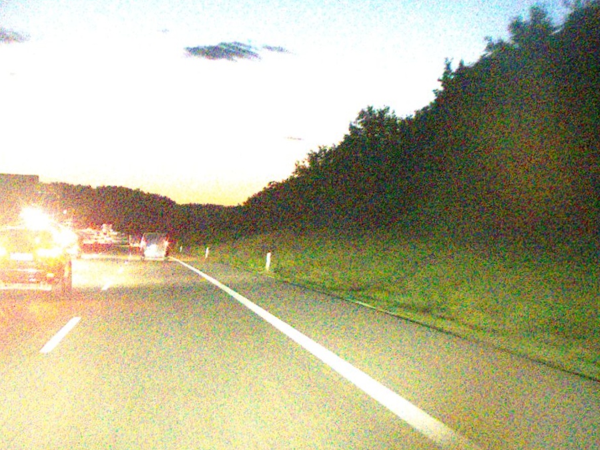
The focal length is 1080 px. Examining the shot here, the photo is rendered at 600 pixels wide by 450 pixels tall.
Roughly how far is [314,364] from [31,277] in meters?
11.8

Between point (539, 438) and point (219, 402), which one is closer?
point (539, 438)

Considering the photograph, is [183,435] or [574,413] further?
[574,413]

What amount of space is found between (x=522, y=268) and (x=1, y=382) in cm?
2174

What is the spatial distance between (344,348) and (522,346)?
118 inches

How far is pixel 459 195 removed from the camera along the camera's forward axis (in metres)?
44.6

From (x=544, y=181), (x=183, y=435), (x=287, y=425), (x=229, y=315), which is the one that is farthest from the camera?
(x=544, y=181)

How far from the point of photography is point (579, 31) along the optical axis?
214 ft

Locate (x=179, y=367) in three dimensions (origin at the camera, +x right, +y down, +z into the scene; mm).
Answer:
(-1472, 1652, 13017)

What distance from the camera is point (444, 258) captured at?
39.1 metres

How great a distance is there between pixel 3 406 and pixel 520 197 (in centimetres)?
3196

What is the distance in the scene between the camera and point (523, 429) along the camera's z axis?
924cm

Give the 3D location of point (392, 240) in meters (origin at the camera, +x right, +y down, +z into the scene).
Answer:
(4.06, 0.64, 48.54)

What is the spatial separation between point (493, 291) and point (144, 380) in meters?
19.4

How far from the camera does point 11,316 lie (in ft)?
66.5

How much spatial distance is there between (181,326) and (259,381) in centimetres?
732

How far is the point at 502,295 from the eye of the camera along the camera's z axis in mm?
28631

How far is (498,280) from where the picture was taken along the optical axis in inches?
1233

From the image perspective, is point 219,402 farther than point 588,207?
No

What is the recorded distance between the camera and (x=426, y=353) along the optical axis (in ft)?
50.4

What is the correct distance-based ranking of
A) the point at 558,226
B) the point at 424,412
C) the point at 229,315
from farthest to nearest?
1. the point at 558,226
2. the point at 229,315
3. the point at 424,412

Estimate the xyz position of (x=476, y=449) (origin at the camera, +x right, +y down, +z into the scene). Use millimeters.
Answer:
(1312, 1610, 8280)

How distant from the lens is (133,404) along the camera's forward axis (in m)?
10.1
